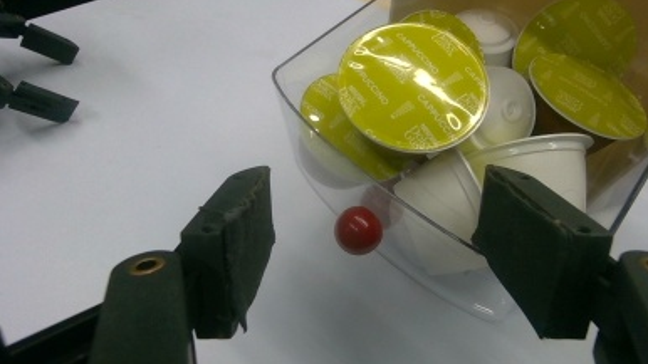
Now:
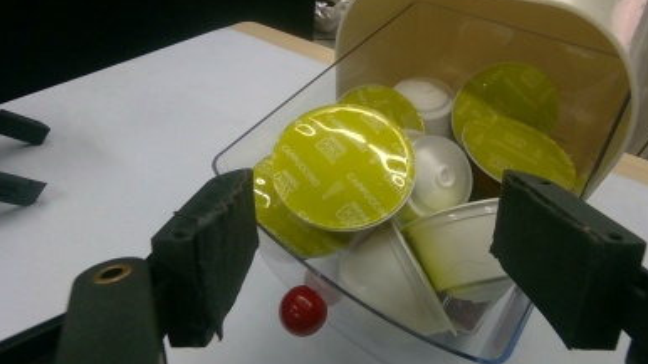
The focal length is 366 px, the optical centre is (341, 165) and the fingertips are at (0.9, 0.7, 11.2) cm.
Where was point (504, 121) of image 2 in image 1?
[572, 60]
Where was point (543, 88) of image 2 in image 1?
[621, 26]
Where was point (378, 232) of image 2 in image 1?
[440, 159]
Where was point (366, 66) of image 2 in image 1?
out of view
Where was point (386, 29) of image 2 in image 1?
out of view
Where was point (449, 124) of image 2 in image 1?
[509, 61]
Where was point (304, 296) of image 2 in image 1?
[361, 216]
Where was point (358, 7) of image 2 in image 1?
out of view
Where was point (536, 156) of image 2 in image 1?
[606, 98]
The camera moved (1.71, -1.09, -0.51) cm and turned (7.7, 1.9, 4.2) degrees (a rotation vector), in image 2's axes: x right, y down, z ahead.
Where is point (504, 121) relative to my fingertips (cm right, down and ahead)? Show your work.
In image 1: (572, 60)
Lens distortion: small
Without the rotation = (572, 60) rotated by (-7.7, -1.9, -4.2) degrees = (543, 98)
Parallax in x = 543 − 504 = 39 px
Pixels from centre = 543 − 341 = 202 px
Depth = (focal length × move right − pixels from centre × move ahead) / parallax = (366 × 1.71 − 202 × (-0.51)) / 39 = (625.86 − (-103.02)) / 39 = 728.88 / 39 = 18.7 cm
Right of the camera = (x − centre x) × depth / focal length = (504 − 341) × 18.7 / 366 = 8.3 cm
Down from the camera = (y − centre y) × depth / focal length = (121 − 165) × 18.7 / 366 = -2.2 cm
From the fingertips = (right, down, depth) − fingertips = (8.3, -2.2, 18.7) − (0.9, 0.7, 11.2) = (7.4, -2.9, 7.5) cm
If I closed now, would that point be between the fingertips? no
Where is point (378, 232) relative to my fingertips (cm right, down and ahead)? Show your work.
In image 1: (440, 159)
Lens distortion: small
Without the rotation = (440, 159) rotated by (-7.7, -1.9, -4.2) degrees = (429, 201)
Parallax in x = 429 − 378 = 51 px
Pixels from centre = 429 − 341 = 88 px
Depth = (focal length × move right − pixels from centre × move ahead) / parallax = (366 × 1.71 − 88 × (-0.51)) / 51 = (625.86 − (-44.88)) / 51 = 670.74 / 51 = 13.2 cm
Right of the camera = (x − centre x) × depth / focal length = (378 − 341) × 13.2 / 366 = 1.3 cm
Down from the camera = (y − centre y) × depth / focal length = (232 − 165) × 13.2 / 366 = 2.4 cm
From the fingertips = (right, down, depth) − fingertips = (1.3, 2.4, 13.2) − (0.9, 0.7, 11.2) = (0.4, 1.7, 2.0) cm
If I closed now, would that point be between the fingertips? no
